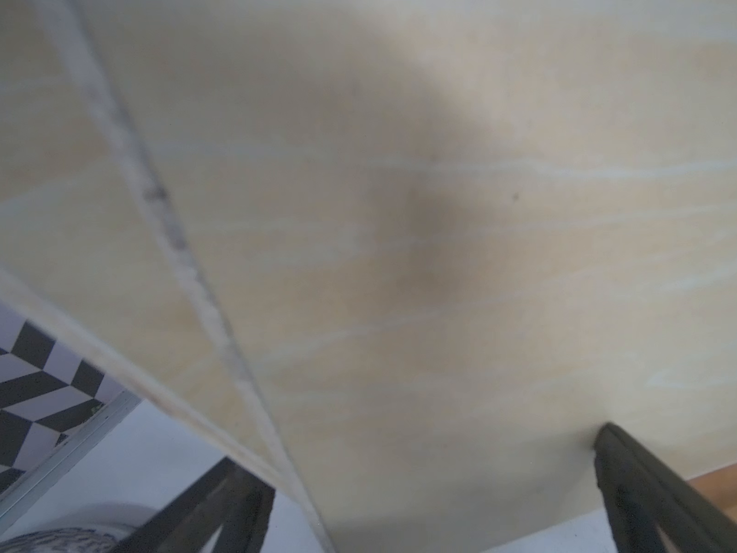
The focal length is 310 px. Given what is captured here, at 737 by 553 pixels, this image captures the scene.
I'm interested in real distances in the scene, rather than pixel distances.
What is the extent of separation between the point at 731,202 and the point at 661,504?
2.38 inches

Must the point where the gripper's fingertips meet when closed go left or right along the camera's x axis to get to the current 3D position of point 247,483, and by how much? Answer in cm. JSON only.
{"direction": "left", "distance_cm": 4.4}

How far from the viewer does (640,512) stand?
67 millimetres

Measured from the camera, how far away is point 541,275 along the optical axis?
0.182ft

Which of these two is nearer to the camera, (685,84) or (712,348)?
(685,84)

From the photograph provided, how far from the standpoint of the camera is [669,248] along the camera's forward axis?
2.07 inches

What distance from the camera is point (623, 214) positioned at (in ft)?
0.162

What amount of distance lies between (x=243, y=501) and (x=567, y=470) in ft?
0.316

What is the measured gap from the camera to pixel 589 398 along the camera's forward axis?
2.95 inches

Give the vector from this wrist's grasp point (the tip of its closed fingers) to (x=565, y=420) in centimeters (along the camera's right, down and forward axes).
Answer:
(4.1, -1.6, -1.4)

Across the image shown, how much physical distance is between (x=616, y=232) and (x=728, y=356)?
0.209 feet

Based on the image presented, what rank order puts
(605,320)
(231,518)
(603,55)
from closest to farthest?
(603,55)
(605,320)
(231,518)

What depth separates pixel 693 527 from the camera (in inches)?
1.95

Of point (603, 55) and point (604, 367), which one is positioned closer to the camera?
point (603, 55)

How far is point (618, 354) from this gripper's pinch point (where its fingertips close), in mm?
64

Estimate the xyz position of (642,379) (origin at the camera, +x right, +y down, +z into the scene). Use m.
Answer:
(0.074, 0.026, 0.073)

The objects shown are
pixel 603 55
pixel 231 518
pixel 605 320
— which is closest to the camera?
pixel 603 55

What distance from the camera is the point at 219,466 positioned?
7.9 centimetres

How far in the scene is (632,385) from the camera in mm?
74

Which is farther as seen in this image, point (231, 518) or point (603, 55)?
point (231, 518)

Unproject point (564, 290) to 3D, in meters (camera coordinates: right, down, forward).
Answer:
(0.039, 0.003, 0.057)

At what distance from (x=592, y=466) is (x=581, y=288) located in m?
0.071

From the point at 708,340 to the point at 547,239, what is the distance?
61 mm

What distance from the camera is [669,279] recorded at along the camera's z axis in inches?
2.22

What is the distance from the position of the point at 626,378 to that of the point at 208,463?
0.851 feet

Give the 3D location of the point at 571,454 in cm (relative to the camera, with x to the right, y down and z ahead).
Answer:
(6.3, 5.2, 8.6)
